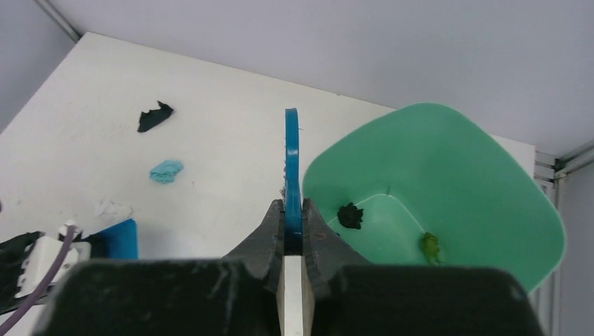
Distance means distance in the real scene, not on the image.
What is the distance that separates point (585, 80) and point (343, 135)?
1.246 feet

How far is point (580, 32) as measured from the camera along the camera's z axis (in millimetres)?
377

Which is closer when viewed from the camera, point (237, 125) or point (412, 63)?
point (412, 63)

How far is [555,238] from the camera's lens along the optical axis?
27.7cm

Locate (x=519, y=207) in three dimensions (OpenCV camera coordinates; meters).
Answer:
(0.239, 0.041, 0.317)

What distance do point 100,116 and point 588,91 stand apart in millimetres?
907

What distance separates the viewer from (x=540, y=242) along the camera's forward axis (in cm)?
29.2

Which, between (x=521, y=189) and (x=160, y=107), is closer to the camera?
(x=521, y=189)

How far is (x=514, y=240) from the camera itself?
0.326 metres

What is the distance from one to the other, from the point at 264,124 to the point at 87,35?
1.821 ft

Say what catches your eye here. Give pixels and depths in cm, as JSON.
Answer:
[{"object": "blue brush", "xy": [292, 160], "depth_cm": 12.8}, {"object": "black scrap", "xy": [349, 215], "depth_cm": 52.2}]

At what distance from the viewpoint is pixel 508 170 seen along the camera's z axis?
320 millimetres

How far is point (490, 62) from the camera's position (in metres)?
0.459

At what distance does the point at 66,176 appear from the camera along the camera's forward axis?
0.623 metres

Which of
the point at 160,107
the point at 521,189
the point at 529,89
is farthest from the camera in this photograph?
the point at 160,107

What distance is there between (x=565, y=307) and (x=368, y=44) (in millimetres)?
556

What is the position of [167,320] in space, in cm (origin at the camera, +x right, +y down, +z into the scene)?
(-1.3, 1.5, 3.0)

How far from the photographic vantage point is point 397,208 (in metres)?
0.543
